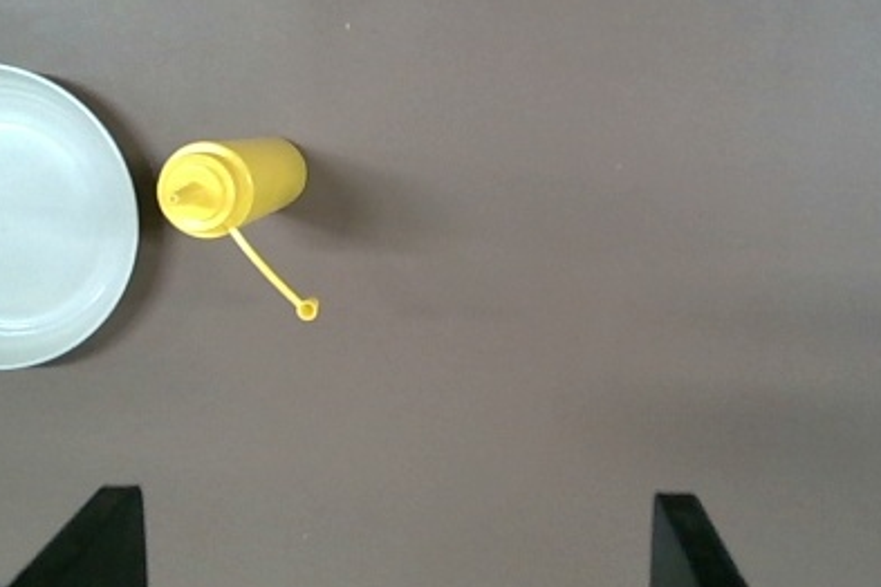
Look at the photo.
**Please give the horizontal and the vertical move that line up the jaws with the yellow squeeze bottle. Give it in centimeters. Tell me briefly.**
I'd say 10.2 cm left and 3.5 cm up.

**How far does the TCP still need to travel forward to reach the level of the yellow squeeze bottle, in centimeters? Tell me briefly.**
Approximately 25.8 cm.

